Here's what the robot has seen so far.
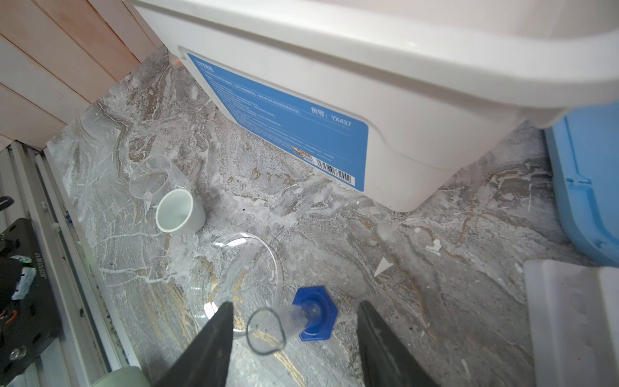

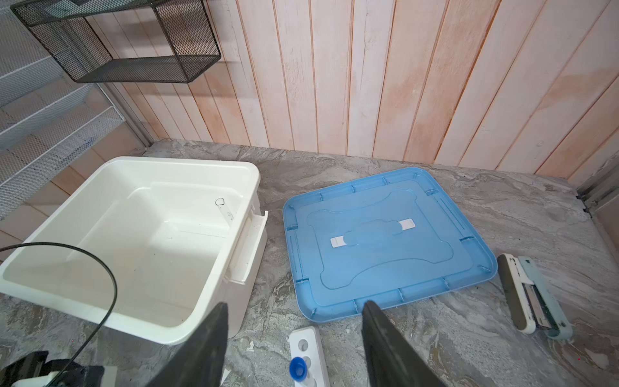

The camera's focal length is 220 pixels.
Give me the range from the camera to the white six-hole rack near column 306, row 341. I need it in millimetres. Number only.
304
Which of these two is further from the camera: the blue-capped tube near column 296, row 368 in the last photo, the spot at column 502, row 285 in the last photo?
spot at column 502, row 285 in the last photo
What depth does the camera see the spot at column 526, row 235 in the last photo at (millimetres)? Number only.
383
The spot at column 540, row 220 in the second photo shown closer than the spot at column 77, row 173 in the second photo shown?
yes
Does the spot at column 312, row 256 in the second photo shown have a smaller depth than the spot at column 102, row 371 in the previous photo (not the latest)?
no
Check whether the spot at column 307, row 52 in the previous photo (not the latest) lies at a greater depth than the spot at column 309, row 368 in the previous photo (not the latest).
no
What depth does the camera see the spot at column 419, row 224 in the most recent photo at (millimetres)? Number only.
418
